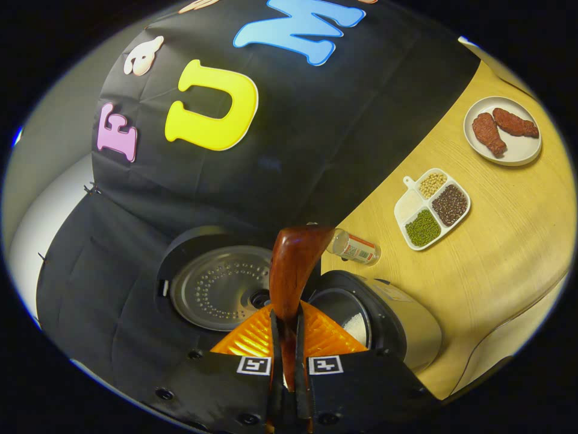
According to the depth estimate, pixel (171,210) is 0.75 m from the camera.
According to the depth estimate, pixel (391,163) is 0.52 m from the camera.
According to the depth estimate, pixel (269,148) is 0.55 m from the camera.
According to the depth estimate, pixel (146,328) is 0.50 m from the camera.
